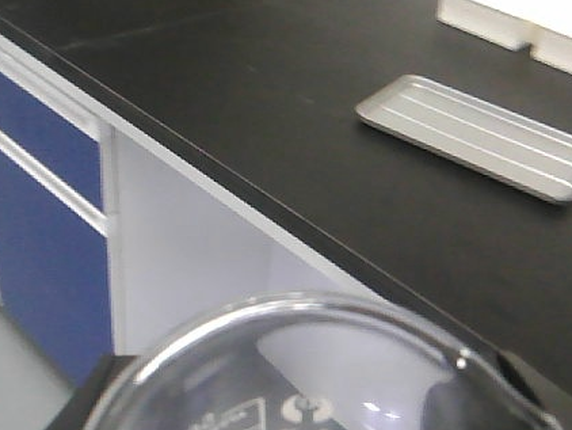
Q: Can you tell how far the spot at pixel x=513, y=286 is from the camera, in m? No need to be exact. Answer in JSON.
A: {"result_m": 0.56}
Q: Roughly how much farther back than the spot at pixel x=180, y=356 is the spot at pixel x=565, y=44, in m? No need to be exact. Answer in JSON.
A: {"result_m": 0.80}
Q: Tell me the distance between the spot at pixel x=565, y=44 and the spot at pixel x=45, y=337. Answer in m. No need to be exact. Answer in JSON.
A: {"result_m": 0.96}
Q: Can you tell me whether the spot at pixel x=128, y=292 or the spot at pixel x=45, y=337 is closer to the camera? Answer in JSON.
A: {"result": "spot at pixel x=128, y=292"}
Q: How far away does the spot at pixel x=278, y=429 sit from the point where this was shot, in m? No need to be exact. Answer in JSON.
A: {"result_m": 0.11}
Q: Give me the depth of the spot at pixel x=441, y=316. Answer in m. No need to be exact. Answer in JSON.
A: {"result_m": 0.52}
